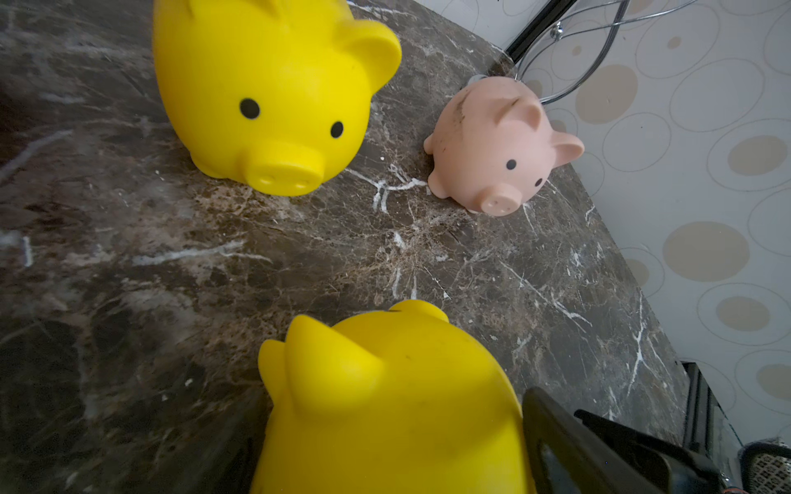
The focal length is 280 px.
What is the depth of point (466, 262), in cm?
26.6
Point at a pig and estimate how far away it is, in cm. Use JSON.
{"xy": [273, 73], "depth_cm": 10.6}
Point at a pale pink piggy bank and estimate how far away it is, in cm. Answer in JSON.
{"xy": [495, 146], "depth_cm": 21.5}
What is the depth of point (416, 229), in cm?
24.4
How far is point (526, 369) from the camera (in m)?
0.255
